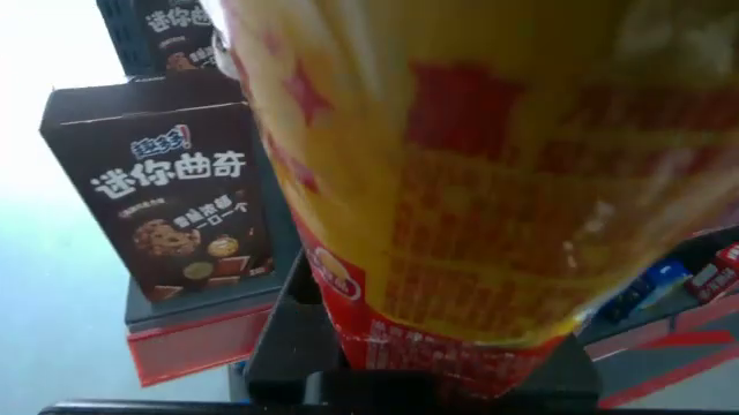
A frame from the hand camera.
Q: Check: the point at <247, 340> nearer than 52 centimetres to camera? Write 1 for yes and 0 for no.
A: 1
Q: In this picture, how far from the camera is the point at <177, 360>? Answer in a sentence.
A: From where the picture was taken, the point at <177, 360> is about 26.1 centimetres away.
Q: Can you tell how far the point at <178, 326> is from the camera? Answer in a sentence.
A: The point at <178, 326> lies at roughly 25.5 centimetres from the camera.
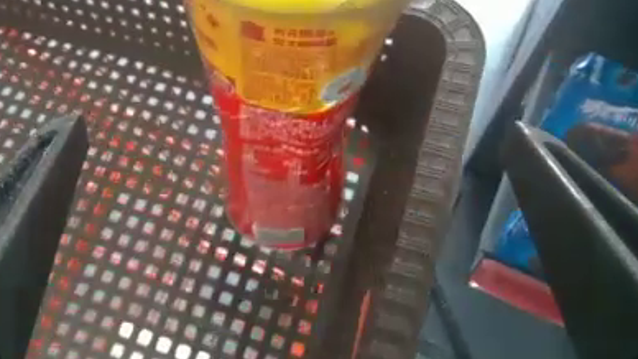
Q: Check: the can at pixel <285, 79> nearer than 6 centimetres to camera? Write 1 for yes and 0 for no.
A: 0
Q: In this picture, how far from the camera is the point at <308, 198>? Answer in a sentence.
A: From where the picture was taken, the point at <308, 198> is about 20.6 centimetres away.
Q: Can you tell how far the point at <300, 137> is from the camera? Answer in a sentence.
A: The point at <300, 137> lies at roughly 15.9 centimetres from the camera.
